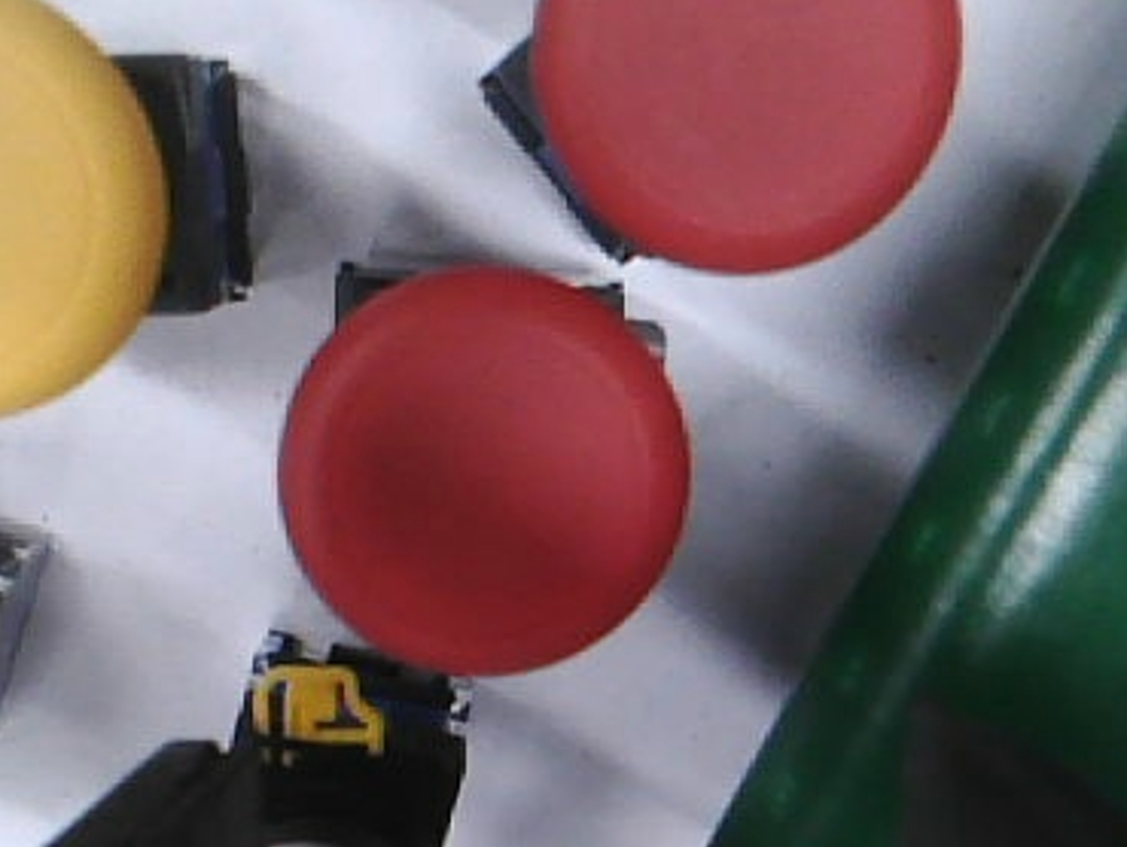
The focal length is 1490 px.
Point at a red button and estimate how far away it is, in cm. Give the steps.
Position in the image: (747, 19)
Opposite edges: (534, 47), (957, 47)
Size in the image = 957 - 534 = 423 px
Physical size ≈ 3.7 cm
Distance from the camera = focal length · physical size / size in the image = 1490 · 3.7 / 423 = 13.0 cm
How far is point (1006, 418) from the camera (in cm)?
15.1
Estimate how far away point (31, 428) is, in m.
0.208
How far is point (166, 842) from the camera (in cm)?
9.9
